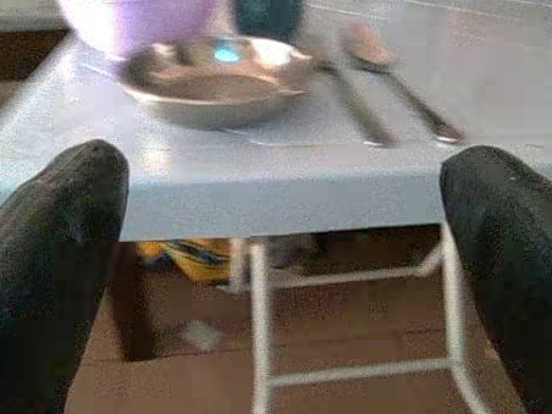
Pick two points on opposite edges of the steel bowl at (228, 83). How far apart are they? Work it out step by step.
Real span ≈ 12.4 cm
Endpoints: (122, 83), (307, 83)
Span in the image = 307 - 122 = 185 px
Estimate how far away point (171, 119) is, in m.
0.33
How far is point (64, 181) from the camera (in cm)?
7.9
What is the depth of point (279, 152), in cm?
29.2
